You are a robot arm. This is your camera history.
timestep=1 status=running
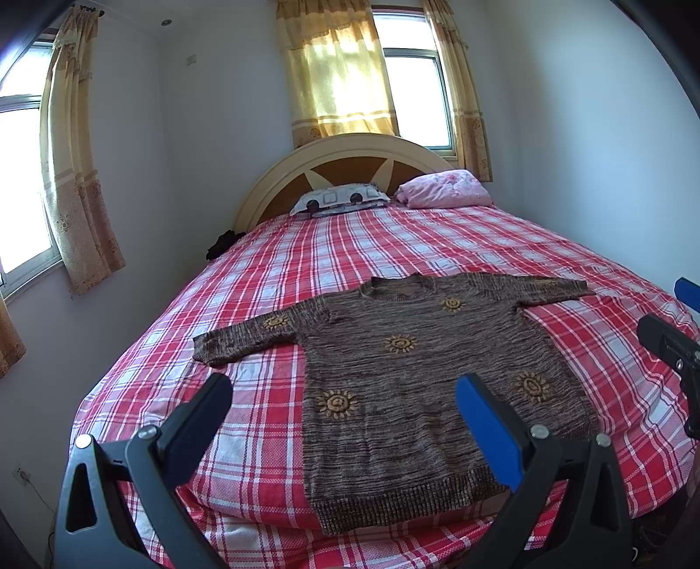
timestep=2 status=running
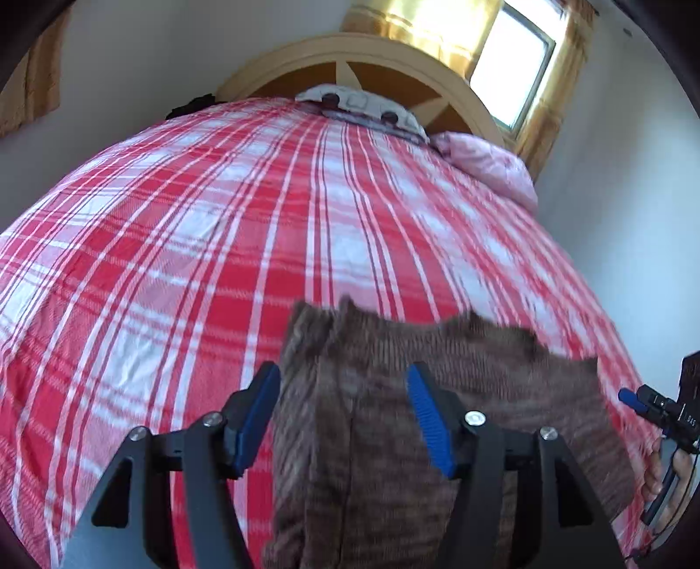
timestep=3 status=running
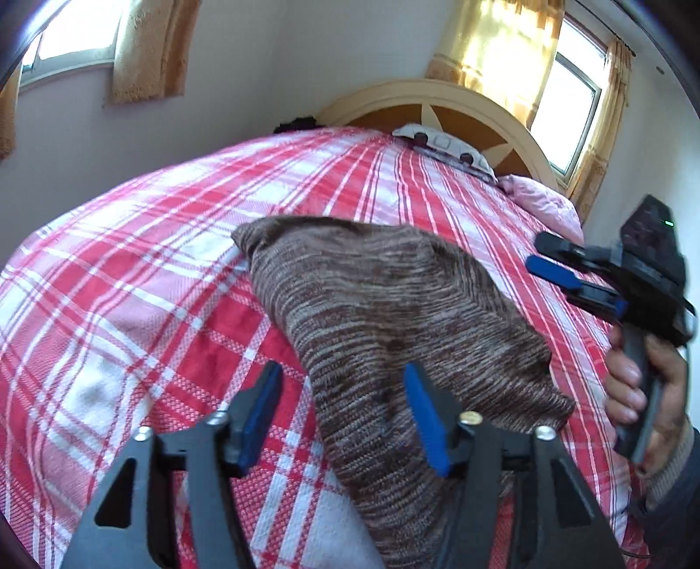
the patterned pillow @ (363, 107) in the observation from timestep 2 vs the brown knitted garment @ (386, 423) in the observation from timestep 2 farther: patterned pillow
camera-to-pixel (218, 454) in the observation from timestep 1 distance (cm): 28
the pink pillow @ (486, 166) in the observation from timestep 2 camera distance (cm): 95
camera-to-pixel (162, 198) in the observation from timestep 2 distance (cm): 25
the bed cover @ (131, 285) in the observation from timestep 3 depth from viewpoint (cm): 15
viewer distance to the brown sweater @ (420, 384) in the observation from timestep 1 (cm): 34
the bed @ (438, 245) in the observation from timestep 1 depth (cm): 84
